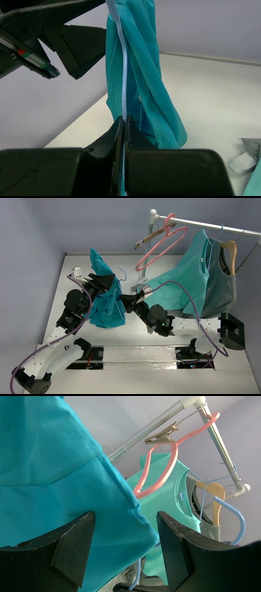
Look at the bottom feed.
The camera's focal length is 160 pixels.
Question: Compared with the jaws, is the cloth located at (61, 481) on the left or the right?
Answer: left

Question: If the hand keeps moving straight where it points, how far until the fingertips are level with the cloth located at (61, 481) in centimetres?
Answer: around 1.4 centimetres

